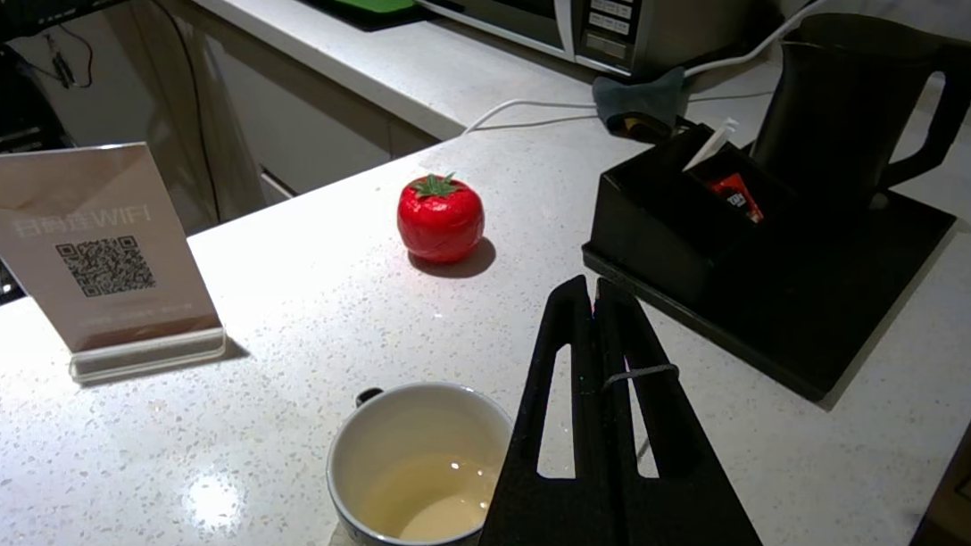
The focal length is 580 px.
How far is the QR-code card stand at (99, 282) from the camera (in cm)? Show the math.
Physical span ≈ 15.9 cm
Edge pixels: (45, 151), (137, 371)
Span in the image = √((137 − 45)² + (371 − 151)²) = 238 px
Distance = focal length × physical span / span in the image = 580 × 15.9 / 238 = 38.7 cm
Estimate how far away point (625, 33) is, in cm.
75.2
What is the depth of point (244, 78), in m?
1.17
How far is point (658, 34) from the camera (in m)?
0.77
